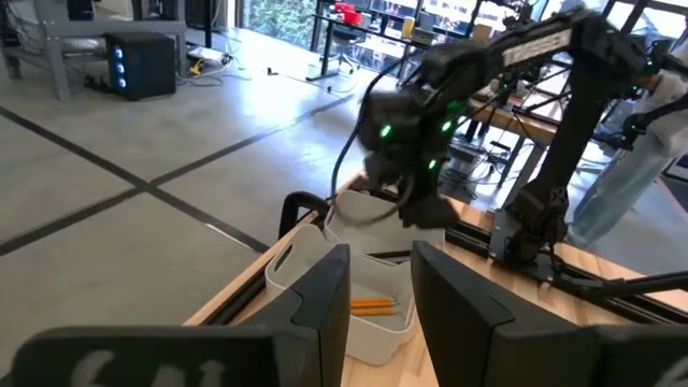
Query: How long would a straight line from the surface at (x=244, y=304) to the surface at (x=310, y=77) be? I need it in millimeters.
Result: roughly 4263 mm
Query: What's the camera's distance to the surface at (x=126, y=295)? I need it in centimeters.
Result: Looks like 136.4 cm.
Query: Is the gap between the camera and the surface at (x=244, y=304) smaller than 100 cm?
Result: Yes
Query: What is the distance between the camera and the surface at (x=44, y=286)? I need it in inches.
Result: The camera is 52.0 in from the surface at (x=44, y=286).
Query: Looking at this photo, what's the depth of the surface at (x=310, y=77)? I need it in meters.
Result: 4.393 m from the camera.
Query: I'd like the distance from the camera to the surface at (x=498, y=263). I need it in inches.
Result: It's about 26.8 in away.
